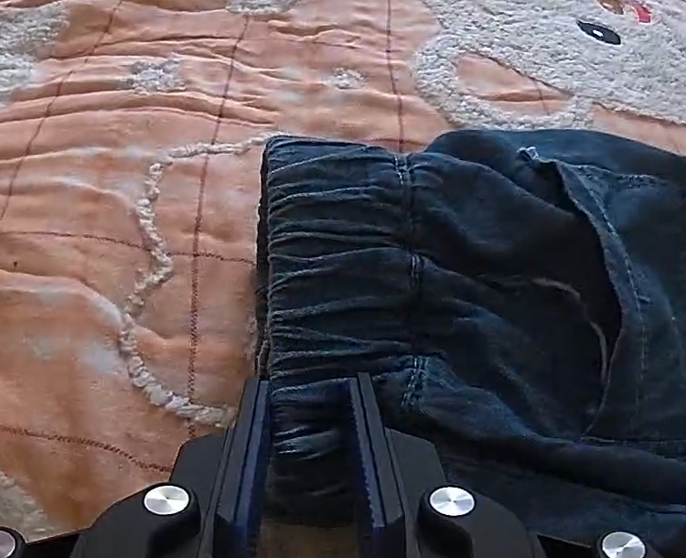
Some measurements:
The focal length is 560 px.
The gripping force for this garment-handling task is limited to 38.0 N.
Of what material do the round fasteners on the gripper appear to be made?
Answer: They appear to be made of shiny metal.
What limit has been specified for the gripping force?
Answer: 38.0 N
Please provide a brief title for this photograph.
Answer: Gripper at a gathered waistband
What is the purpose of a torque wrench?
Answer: A torque wrench is used to tighten a fastener to a specified torque.
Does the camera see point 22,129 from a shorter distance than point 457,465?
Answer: No.
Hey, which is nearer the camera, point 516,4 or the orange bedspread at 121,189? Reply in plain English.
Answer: In the comparison between point 516,4 and the orange bedspread at 121,189, the closer to the camera is the orange bedspread at 121,189.
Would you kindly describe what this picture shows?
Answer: A black two-fingered gripper is positioned at the elasticated edge of a dark blue garment lying on an orange and white patterned textile.
